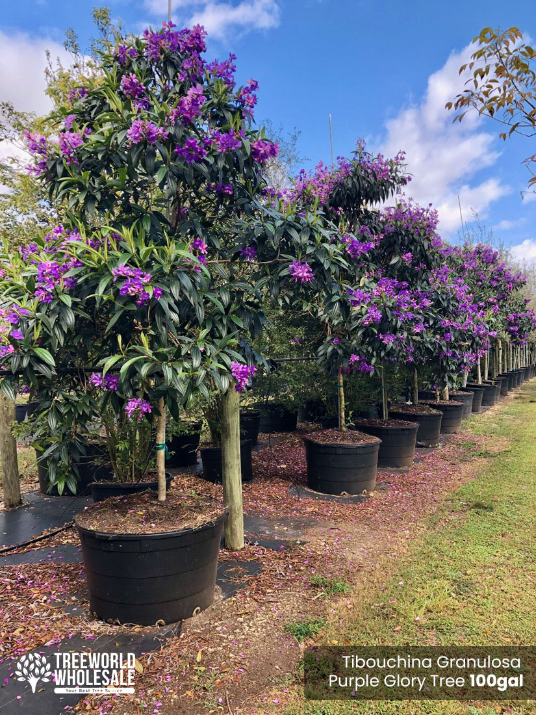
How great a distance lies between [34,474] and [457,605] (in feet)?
16.2

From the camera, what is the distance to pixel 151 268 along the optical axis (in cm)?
212

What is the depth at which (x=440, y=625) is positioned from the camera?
2.24 m

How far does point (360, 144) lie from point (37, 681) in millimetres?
5082

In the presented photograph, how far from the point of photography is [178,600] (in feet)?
7.56

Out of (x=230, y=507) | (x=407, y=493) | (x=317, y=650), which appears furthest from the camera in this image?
(x=407, y=493)

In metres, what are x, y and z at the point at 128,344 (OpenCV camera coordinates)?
(-0.70, -0.07, 2.36)

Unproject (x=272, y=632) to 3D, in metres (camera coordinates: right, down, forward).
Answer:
(0.02, 1.31, 2.22)

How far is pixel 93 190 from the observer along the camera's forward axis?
90.8 inches

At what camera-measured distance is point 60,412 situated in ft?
7.20

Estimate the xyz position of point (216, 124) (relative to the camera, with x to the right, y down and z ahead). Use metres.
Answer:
(-0.27, -1.24, 2.49)

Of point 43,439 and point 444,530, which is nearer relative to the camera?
point 43,439

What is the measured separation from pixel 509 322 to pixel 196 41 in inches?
462

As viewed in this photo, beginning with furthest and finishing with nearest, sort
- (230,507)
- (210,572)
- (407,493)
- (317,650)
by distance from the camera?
(407,493), (230,507), (210,572), (317,650)

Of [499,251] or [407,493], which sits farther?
[499,251]

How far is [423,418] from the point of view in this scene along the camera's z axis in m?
6.71

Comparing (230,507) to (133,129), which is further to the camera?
(230,507)

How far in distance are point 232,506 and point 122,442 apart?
113 centimetres

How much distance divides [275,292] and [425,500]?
281 cm

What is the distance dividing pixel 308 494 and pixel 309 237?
277 cm

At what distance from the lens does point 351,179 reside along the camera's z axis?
4910 millimetres

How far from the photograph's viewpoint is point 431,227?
5.42 meters

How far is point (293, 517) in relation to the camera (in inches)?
154
